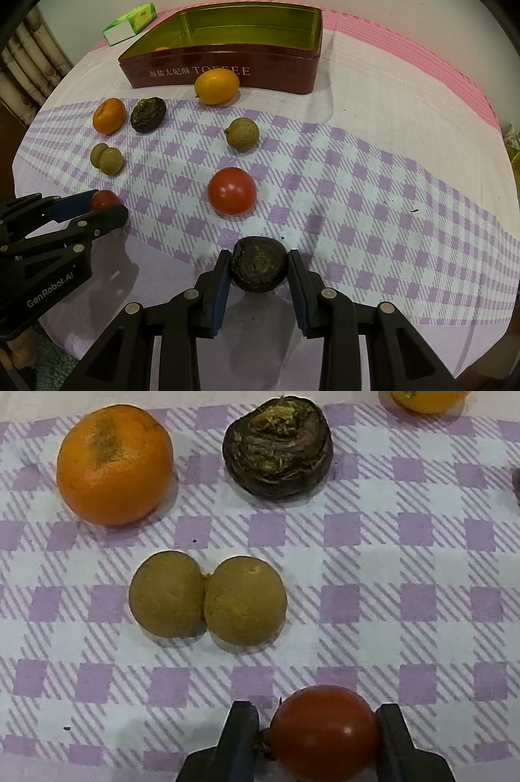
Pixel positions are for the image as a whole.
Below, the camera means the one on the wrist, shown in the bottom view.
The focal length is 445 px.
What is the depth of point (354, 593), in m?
0.14
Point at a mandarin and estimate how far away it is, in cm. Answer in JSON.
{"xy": [113, 463], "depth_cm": 12.0}
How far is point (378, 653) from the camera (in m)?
0.14
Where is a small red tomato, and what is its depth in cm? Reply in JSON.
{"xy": [323, 734], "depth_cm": 10.3}
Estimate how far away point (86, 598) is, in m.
0.14
